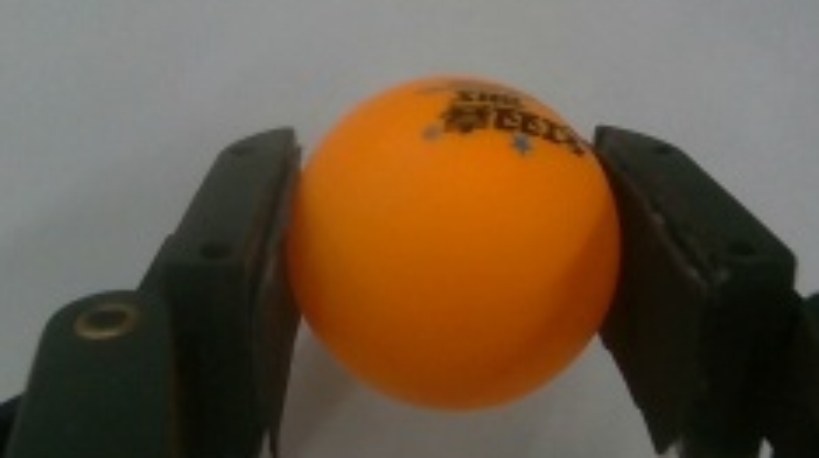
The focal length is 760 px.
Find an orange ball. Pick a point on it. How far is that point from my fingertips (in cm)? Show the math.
Where the fingertips would meet: pixel (436, 193), depth ~ 11.4 cm
Orange ball: pixel (456, 215), depth ~ 6.7 cm
Ahead = object depth - fingertip depth = 6.7 - 11.4 = -4.7 cm
Right of the fingertips ~ -0.2 cm
Down from the fingertips ~ -0.1 cm
Straight-line distance = sqrt(ahead**2 + right**2 + down**2) = sqrt((-4.7)**2 + (-0.2)**2 + (-0.1)**2) = 4.7 cm
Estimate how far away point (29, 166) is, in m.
0.14
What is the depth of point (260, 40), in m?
0.16
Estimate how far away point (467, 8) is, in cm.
17.3
